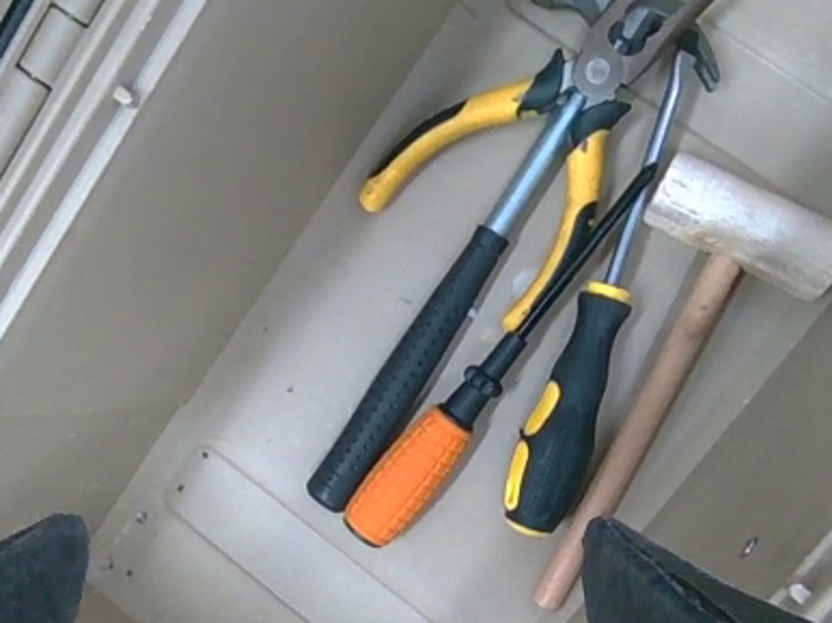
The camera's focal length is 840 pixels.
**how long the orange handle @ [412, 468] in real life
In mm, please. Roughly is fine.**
Around 62 mm long.

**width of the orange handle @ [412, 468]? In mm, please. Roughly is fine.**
About 27 mm, judging by the image.

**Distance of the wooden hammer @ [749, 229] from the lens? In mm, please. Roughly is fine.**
Its depth is about 306 mm.

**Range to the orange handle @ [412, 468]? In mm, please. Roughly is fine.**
Roughly 343 mm.

